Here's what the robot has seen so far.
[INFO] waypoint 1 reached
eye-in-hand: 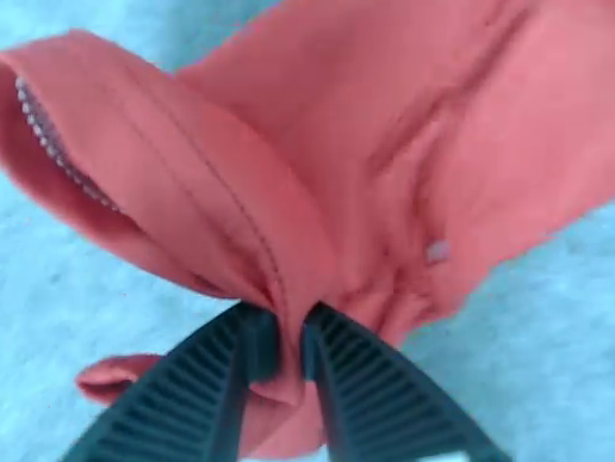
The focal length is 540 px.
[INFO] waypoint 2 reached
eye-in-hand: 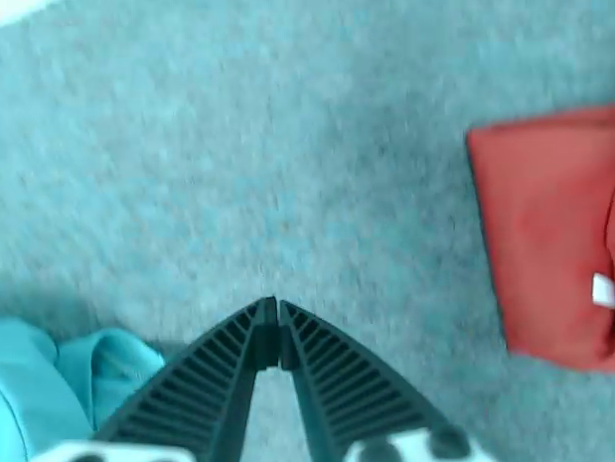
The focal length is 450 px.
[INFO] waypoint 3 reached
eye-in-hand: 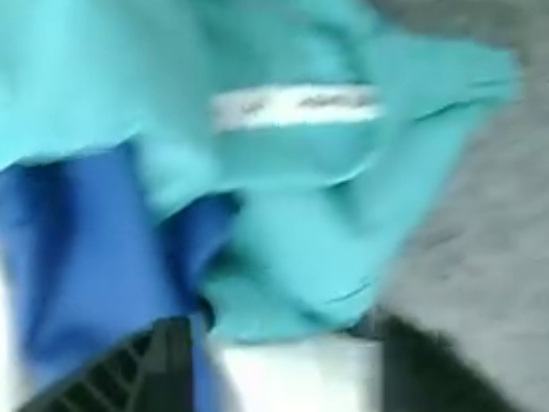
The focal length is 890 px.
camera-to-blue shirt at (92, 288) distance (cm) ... 20.3
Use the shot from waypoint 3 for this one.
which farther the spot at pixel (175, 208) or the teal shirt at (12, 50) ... spot at pixel (175, 208)
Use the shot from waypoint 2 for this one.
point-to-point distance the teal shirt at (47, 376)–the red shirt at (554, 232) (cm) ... 30.0
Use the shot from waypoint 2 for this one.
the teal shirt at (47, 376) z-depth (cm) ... 24.7
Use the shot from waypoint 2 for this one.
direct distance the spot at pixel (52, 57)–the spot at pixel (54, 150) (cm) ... 7.1
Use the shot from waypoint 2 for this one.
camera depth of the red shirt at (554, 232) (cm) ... 26.6
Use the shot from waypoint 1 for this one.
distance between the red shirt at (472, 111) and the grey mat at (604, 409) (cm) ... 14.1
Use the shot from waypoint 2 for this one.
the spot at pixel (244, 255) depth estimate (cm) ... 29.8
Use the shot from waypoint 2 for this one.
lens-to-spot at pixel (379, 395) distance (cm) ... 8.9
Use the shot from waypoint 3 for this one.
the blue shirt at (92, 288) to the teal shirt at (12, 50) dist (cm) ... 5.8
